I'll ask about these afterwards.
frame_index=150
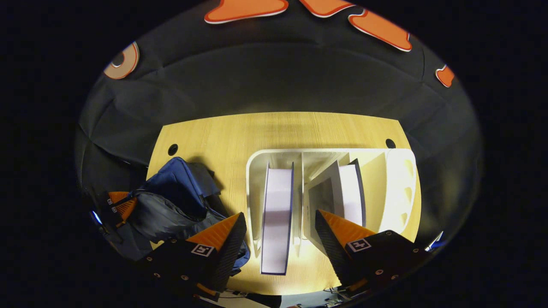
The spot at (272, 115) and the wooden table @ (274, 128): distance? 6.6 centimetres.
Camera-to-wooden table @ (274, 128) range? 43.7 centimetres.
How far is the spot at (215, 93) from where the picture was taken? 32.1 centimetres.
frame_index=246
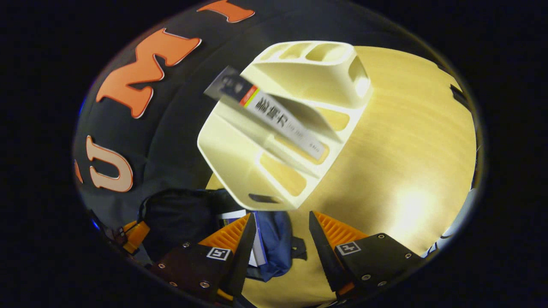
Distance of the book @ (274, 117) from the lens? 15.2 centimetres.
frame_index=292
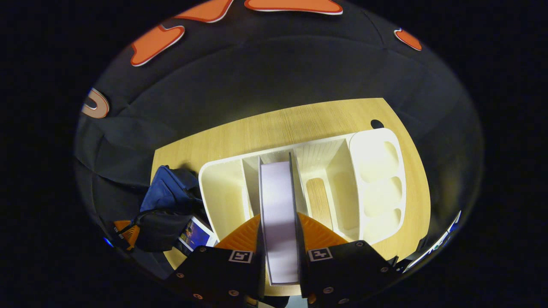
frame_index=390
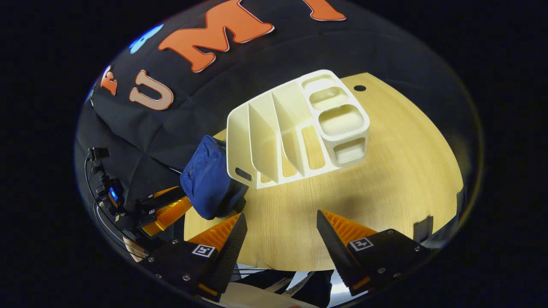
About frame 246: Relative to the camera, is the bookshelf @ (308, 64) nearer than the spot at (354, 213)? Yep.
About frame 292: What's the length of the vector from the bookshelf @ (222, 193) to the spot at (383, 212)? 31.9 centimetres.
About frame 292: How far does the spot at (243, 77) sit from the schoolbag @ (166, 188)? 39.0 centimetres.
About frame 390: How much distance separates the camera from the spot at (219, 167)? 44.2 centimetres.
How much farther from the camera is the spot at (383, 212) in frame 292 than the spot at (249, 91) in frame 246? 3.3 centimetres.
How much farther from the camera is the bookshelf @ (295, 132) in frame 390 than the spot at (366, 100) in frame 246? 22.4 centimetres.
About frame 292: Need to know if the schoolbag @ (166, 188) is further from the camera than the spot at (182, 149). Nope.
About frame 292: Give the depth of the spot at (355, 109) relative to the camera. 40.6 centimetres.
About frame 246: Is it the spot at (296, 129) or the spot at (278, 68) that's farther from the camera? The spot at (278, 68).
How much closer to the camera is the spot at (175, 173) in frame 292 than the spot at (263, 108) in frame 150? 10.8 centimetres.
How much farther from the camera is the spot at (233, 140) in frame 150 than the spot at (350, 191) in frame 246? 20.4 centimetres.
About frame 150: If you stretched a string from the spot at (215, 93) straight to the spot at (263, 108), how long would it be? 16.7 centimetres.
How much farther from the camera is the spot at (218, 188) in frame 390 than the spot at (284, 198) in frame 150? 27.1 centimetres.
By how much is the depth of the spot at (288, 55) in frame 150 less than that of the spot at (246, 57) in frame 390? 16.6 centimetres.
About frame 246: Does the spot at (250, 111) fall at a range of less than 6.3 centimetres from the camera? Nope.
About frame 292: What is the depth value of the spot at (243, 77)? 25.0 centimetres.
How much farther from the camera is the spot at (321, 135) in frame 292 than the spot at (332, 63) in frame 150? 19.0 centimetres.
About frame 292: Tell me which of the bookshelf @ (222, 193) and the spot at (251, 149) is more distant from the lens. The spot at (251, 149).
